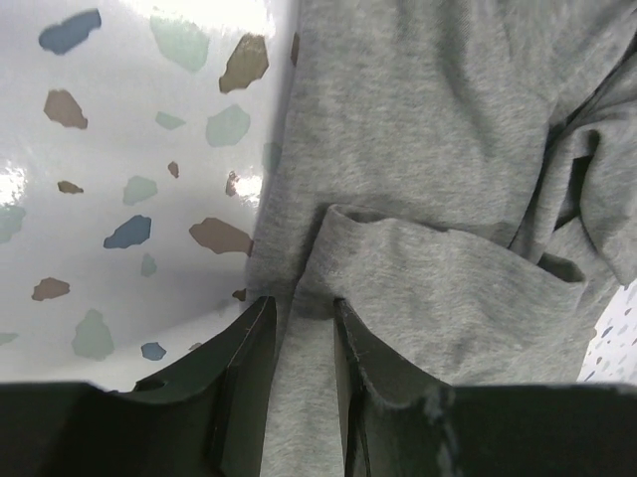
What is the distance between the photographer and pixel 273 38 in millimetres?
122

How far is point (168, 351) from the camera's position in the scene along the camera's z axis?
149 millimetres

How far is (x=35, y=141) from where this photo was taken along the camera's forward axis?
4.09 inches

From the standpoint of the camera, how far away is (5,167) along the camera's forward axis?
10.3cm

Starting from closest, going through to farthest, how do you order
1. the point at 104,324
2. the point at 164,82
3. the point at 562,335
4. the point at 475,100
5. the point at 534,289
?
the point at 164,82 → the point at 104,324 → the point at 475,100 → the point at 534,289 → the point at 562,335

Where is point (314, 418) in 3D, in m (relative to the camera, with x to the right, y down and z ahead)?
(-0.005, 0.084, 0.183)

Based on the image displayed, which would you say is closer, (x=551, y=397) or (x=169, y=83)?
(x=551, y=397)

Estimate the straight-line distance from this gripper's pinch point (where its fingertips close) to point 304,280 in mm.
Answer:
10

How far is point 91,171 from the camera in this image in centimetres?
11.3

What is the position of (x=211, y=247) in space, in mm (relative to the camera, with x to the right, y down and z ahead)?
(-41, 2, 140)

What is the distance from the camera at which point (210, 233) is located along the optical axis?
138 millimetres

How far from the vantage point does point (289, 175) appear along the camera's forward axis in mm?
132

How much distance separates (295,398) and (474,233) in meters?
0.115

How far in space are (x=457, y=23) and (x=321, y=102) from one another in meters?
0.058

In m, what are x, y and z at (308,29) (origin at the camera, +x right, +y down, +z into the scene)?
(-0.005, -0.065, 0.117)

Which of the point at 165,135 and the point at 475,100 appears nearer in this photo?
the point at 165,135

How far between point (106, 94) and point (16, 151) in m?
0.028

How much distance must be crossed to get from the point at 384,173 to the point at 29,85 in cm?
11.4

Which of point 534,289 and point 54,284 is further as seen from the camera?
point 534,289

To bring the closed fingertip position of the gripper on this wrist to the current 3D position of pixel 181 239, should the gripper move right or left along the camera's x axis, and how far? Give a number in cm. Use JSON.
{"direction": "left", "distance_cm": 4.1}

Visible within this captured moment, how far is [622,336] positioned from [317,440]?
1.176 feet

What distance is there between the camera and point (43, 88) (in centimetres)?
10.0

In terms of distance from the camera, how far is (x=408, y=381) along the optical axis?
7.4 cm

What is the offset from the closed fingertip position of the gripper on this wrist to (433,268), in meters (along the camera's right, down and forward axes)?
(0.055, -0.013, 0.018)

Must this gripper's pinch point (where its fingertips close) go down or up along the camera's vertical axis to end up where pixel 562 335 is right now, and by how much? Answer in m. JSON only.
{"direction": "down", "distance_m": 0.036}

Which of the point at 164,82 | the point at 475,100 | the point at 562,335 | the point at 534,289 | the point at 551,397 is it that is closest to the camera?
the point at 551,397

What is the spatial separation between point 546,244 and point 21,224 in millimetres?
215
